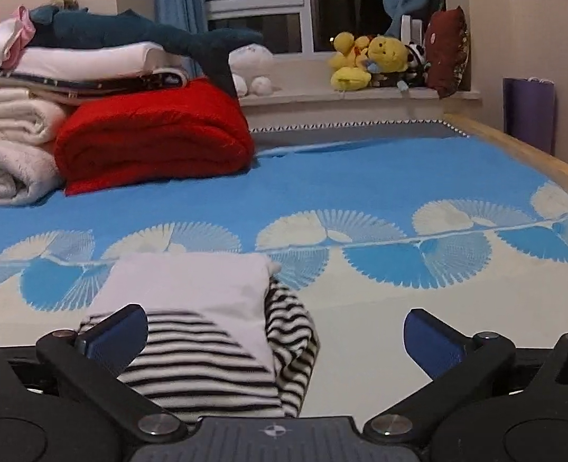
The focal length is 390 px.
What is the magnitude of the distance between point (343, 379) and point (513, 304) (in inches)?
11.01

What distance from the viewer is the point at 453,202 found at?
83.8 centimetres

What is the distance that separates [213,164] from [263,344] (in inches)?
31.13

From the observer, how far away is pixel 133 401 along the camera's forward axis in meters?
0.064

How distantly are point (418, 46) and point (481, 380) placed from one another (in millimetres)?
1814

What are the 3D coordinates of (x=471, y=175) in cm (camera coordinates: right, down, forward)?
(50.0, -14.4, 97.2)

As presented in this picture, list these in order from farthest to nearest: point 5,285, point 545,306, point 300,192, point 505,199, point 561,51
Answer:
point 561,51
point 300,192
point 505,199
point 5,285
point 545,306

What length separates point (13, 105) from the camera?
0.985m

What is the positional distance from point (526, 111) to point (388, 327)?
4.084ft

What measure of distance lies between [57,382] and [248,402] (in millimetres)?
309

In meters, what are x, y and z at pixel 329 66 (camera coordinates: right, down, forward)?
(0.221, -0.790, 1.790)

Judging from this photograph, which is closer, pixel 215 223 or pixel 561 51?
pixel 215 223

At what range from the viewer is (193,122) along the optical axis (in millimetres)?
1034

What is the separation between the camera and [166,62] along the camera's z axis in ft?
3.842

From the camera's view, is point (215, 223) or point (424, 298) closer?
point (424, 298)

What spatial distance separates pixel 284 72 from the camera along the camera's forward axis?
169.4cm

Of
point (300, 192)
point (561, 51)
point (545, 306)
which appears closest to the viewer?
point (545, 306)

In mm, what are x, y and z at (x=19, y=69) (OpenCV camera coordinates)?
(-867, -521, 1009)

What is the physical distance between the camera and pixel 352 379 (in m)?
0.420

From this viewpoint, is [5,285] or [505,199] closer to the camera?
[5,285]

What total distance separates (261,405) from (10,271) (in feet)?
2.110

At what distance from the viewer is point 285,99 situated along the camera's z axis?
1514mm

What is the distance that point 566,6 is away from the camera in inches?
39.72
